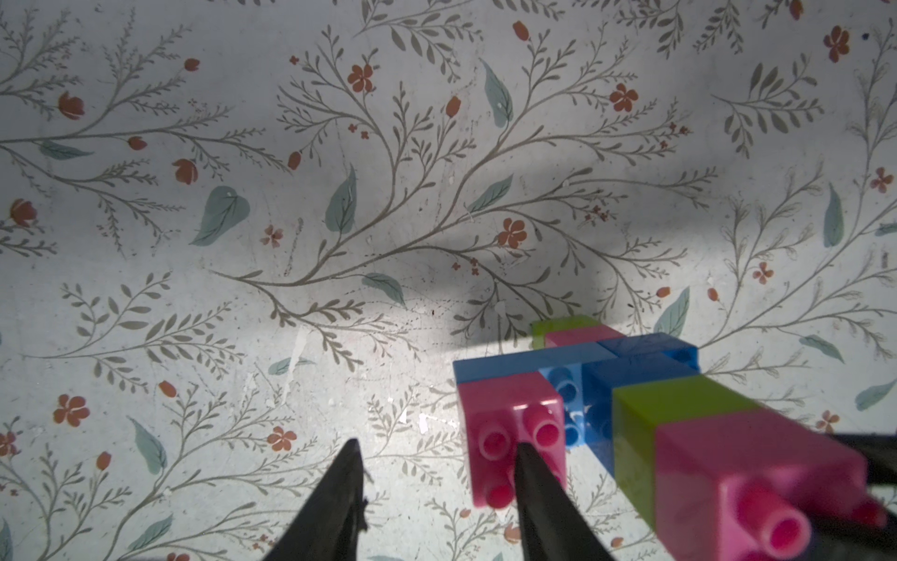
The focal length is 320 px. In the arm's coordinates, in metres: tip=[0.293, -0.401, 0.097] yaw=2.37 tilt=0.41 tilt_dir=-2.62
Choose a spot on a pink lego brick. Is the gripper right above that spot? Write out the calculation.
Pink lego brick: at (512, 407)
Spot straight below the gripper: (431, 367)
Error right in the picture ~ 0.021 m
Error up in the picture ~ 0.013 m (as if seen from straight overhead; perspective puts the point's pixel below the landing spot)
Picture right, in the arm's axes = (cos(yaw), sin(yaw)) = (cos(2.37), sin(2.37)) = (-0.717, 0.697)
Picture up, in the arm's axes = (-sin(yaw), cos(yaw)) = (-0.697, -0.717)
Move = error right * picture right + error up * picture up = 0.021 * (-0.717, 0.697) + 0.013 * (-0.697, -0.717) = (-0.024, 0.005) m
Target = tip + move = (0.293, -0.401) + (-0.024, 0.005) = (0.269, -0.396) m
Length of the move = sqrt((-0.024)**2 + 0.005**2) = 0.025 m
Lined up (within 0.02 m)? 0.025 >= 0.02, so no
